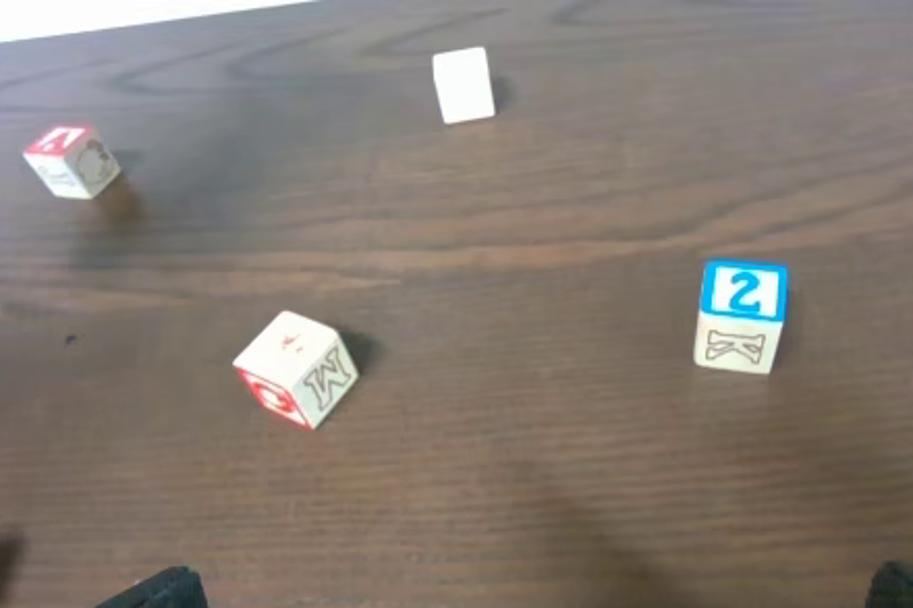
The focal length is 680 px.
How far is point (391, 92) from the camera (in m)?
0.434
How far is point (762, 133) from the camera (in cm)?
35.7
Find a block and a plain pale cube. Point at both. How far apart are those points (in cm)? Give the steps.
Block: pixel (743, 297), depth ≈ 24.5 cm
Plain pale cube: pixel (461, 73), depth ≈ 38.6 cm
Gap in the image plane ≈ 18.5 cm
Depth gap = 38.6 − 24.5 = 14.1 cm
Straight-line distance = √(gap in the image plane² + depth gap²) = √(18.5² + 14.1²) = 23.3 cm
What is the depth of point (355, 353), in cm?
29.2
